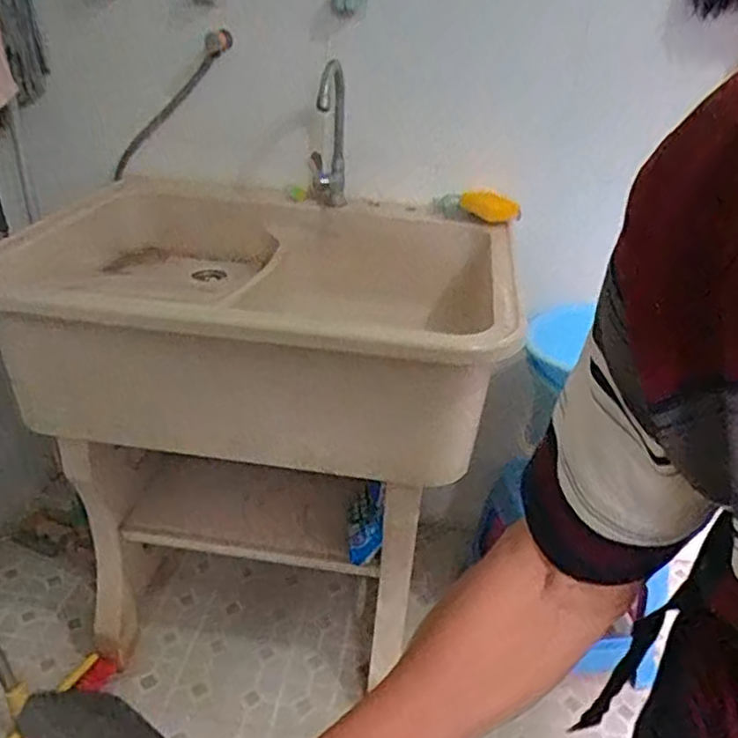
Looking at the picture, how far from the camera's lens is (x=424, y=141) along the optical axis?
1.442m

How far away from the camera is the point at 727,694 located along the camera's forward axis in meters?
0.382

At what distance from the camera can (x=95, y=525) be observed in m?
1.331

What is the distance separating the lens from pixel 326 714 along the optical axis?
1333 millimetres

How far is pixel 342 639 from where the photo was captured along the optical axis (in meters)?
1.482

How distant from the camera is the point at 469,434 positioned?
1.003 m

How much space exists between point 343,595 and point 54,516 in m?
0.770

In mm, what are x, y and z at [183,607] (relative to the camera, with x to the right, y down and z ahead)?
(-402, 517, 1508)

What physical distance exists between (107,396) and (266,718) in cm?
74.1

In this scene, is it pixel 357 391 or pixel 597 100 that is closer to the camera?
pixel 357 391

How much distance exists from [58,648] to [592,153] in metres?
1.534

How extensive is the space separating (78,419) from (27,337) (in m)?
0.140

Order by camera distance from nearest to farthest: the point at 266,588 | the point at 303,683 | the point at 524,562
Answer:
the point at 524,562, the point at 303,683, the point at 266,588

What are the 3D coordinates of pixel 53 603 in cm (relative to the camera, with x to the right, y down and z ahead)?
(-69.0, 51.3, 151.9)

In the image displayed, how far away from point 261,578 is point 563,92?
129.9 centimetres

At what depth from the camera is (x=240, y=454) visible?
1.039 meters

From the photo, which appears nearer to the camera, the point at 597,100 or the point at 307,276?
the point at 307,276

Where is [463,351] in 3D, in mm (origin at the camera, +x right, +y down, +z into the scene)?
(117, -21, 862)

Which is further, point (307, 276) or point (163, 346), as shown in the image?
point (307, 276)

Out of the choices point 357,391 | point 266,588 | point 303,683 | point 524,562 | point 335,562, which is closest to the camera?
point 524,562

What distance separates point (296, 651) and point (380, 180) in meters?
0.998

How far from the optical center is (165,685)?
136.4 cm

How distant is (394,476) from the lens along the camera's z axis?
3.283 ft
